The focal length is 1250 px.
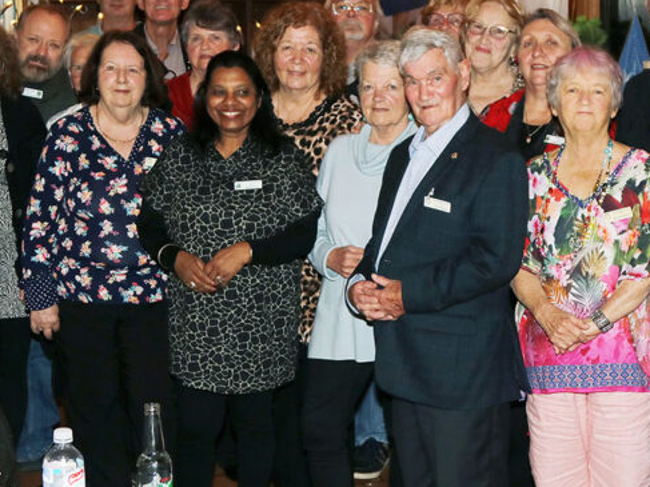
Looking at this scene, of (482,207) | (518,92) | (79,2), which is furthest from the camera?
(79,2)

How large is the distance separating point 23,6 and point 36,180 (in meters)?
4.72

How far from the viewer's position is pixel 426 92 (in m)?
3.26

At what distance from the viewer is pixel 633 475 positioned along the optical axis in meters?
3.27

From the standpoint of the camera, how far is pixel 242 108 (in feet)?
11.9

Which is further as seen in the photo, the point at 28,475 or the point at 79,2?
the point at 79,2

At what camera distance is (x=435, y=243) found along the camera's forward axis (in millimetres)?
3204

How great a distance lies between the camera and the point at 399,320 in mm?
3262

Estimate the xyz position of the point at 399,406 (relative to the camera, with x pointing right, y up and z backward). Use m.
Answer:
(0.20, -0.43, -3.32)

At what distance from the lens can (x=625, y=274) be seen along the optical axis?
3170 mm

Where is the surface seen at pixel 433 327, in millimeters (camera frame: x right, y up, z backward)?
(279, -217, -3214)

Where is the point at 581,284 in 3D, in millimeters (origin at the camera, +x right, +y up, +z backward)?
(665, -108, -3204)

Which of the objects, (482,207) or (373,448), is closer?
(482,207)

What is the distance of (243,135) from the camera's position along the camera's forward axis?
3.67m

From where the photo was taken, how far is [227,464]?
4695mm

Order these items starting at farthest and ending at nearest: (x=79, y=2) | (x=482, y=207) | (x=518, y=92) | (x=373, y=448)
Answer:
(x=79, y=2) > (x=373, y=448) > (x=518, y=92) > (x=482, y=207)

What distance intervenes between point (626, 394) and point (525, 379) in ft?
0.93

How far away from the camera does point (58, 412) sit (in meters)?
5.24

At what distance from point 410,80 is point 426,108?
93 mm

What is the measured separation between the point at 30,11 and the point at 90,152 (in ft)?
5.13

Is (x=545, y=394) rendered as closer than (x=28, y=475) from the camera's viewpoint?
Yes

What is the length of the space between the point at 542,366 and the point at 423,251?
45 cm

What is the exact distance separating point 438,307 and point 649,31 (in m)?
5.38
